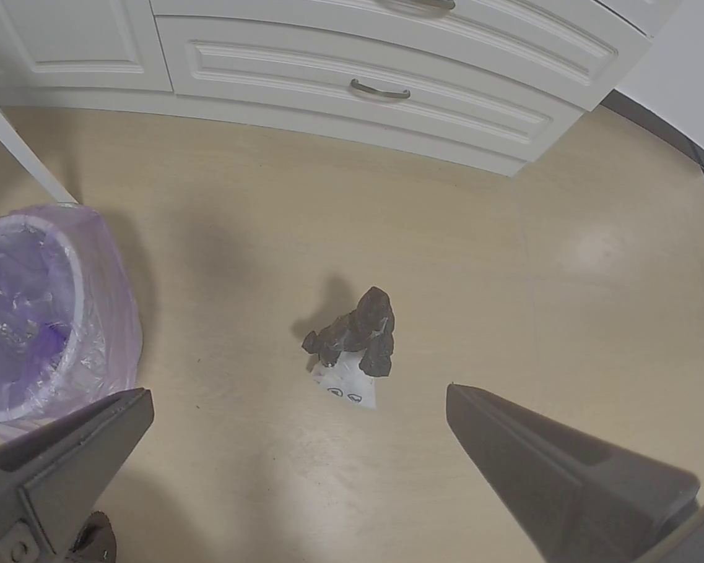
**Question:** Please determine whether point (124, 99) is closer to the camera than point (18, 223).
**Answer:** no

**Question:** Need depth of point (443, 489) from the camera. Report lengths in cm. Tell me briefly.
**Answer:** 51.1 cm, roughly.

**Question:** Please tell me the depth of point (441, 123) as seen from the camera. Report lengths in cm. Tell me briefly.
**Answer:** I'd estimate 58.2 cm.

